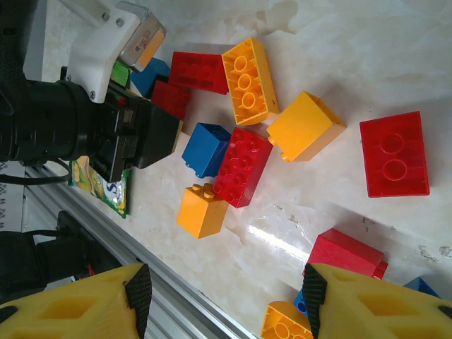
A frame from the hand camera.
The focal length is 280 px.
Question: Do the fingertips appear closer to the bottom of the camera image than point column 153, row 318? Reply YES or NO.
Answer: NO

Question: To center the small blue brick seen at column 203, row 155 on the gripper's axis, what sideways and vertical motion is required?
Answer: left 20 mm, down 21 mm

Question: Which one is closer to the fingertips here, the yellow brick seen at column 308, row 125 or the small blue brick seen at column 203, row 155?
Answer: closer: the yellow brick

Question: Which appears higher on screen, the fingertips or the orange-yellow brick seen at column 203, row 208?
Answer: the orange-yellow brick seen at column 203, row 208

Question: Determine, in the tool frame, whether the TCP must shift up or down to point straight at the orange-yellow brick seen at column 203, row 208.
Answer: down

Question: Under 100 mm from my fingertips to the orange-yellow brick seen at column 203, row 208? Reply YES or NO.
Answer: NO

